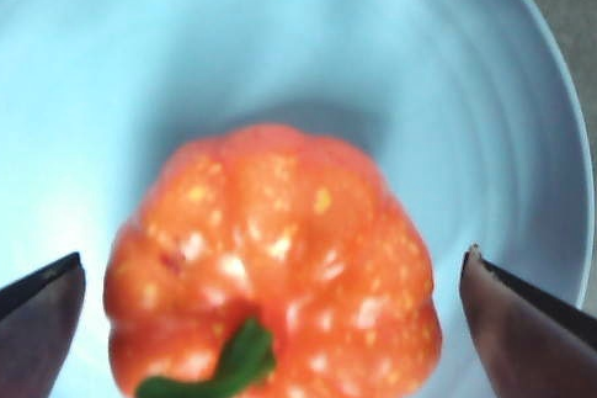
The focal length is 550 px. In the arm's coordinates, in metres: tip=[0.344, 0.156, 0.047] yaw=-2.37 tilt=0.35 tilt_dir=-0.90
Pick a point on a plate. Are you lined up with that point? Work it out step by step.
Plate: at (76, 20)
Going straight down, the gripper lands at: (274, 266)
Error right in the picture ≈ -0.055 m
Error up in the picture ≈ 0.065 m
Picture right, in the arm's axes = (cos(yaw), sin(yaw)) = (cos(-2.37), sin(-2.37)) = (-0.717, -0.697)
Picture up, in the arm's axes = (-sin(yaw), cos(yaw)) = (0.697, -0.717)
Move = error right · picture right + error up · picture up = -0.055 · (-0.717, -0.697) + 0.065 · (0.697, -0.717) = (0.085, -0.008) m
New position = tip + move = (0.344, 0.156) + (0.085, -0.008) = (0.429, 0.148) m
Length of the move = √(0.085² + (-0.008)²) = 0.085 m
Lined up (within 0.02 m)? 0.085 ≥ 0.02, so no
